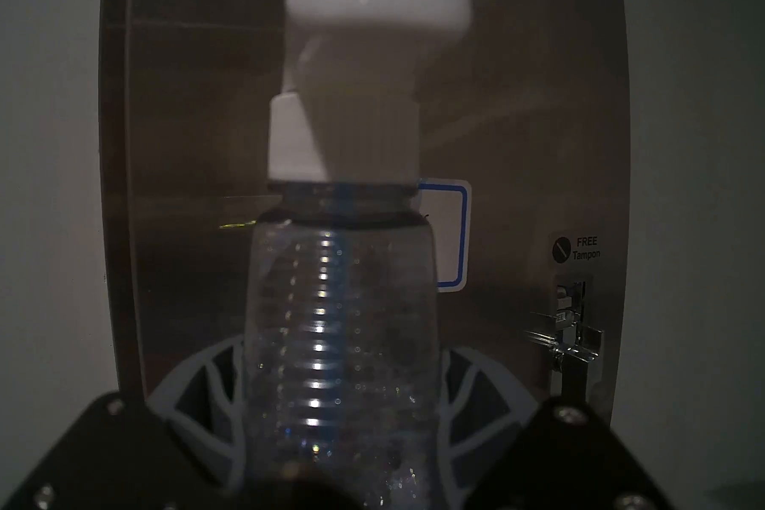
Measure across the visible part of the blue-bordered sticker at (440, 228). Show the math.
Physical span ≈ 5.6 cm
Endpoints: (438, 288), (443, 179)
Apparent span = √((443 - 438)² + (288 - 179)²) = 109 px
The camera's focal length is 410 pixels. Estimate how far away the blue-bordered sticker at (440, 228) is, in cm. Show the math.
Depth = focal length · physical span / apparent span = 410 · 5.6 / 109 = 21.1 cm
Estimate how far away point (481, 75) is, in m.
0.21
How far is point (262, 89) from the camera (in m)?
0.17
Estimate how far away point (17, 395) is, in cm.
18.7
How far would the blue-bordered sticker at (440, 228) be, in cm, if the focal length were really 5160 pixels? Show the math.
Depth = focal length · physical span / apparent span = 5160 · 5.6 / 109 = 265.1 cm
